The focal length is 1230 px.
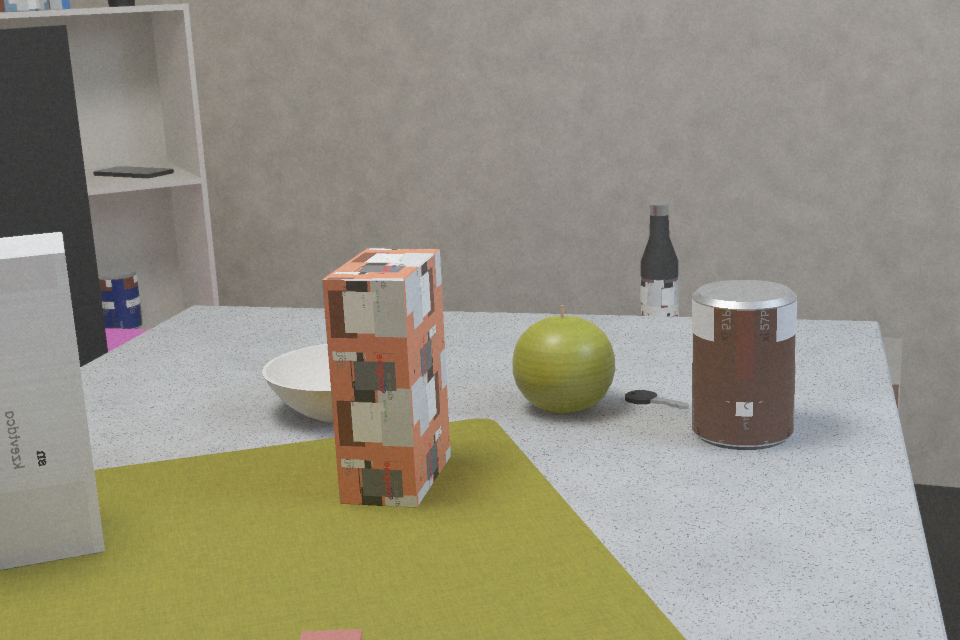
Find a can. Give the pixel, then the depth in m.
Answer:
(743, 363), 0.860 m

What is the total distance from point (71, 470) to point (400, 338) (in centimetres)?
21.5

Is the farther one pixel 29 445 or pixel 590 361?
pixel 590 361

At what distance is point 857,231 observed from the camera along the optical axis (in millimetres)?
2907

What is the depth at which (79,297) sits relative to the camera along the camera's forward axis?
1366 millimetres

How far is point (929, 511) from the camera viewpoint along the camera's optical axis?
9.390 feet

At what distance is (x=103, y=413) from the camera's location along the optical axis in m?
1.02

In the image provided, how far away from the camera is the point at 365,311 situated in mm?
777

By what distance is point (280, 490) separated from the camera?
846 millimetres

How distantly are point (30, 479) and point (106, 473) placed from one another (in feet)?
0.51

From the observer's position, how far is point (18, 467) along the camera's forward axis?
2.403 feet

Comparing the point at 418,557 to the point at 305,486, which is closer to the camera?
the point at 418,557

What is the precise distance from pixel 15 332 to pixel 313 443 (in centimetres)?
27.5

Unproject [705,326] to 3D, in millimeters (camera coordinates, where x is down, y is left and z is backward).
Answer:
(5, -160, -870)

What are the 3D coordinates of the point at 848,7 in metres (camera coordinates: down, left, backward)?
(-0.710, -0.837, -2.784)

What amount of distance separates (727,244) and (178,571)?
2.44 meters

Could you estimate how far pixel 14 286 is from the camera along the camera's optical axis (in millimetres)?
708
